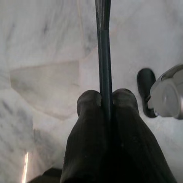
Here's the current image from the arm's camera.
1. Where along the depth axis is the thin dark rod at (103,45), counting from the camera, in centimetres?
roughly 8.7 centimetres
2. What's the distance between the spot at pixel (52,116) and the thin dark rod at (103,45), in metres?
roughly 0.621 metres
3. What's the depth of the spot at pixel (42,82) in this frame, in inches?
roughly 26.0 inches
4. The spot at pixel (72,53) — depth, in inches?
roughly 24.6 inches
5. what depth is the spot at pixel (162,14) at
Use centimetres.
roughly 54.6 centimetres
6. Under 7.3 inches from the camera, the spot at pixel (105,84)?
yes
